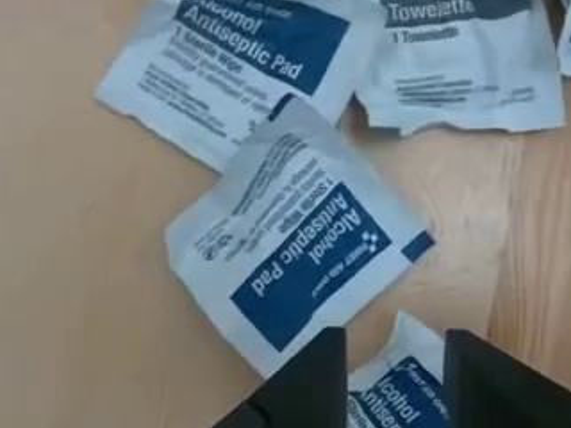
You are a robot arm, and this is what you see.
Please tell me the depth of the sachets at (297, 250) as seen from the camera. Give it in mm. ~131 millimeters.
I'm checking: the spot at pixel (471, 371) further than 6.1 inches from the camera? No.
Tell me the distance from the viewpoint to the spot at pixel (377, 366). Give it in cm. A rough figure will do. ~13 centimeters.
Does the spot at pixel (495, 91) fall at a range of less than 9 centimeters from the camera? No.
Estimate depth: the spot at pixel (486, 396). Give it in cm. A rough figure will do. ~8 centimeters.
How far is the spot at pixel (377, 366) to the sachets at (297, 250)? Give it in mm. ~33 millimeters.
